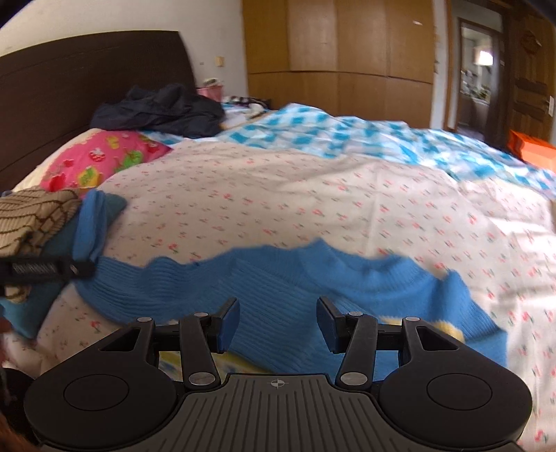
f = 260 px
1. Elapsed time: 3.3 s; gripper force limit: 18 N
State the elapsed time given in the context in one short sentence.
The elapsed time is 3.3 s.
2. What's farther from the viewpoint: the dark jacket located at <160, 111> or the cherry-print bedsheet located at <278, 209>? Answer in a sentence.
Of the dark jacket located at <160, 111> and the cherry-print bedsheet located at <278, 209>, the one sitting further away is the dark jacket.
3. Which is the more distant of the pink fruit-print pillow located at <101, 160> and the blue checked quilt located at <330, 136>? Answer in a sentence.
Of the pink fruit-print pillow located at <101, 160> and the blue checked quilt located at <330, 136>, the one with the larger depth is the blue checked quilt.
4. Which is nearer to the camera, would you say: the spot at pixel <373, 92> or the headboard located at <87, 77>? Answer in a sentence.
Comparing how far the spot at pixel <373, 92> and the headboard located at <87, 77> are from the camera, the nearer is the headboard located at <87, 77>.
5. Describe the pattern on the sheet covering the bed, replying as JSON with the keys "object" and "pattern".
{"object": "bedsheet", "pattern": "small repeated printed motifs on a pale background"}
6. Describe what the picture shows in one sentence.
A black robotic gripper is in front of a bed with a blue garment spread across its sheet, with pillows, a dark bundle of cloth and brown cabinet doors farther back.
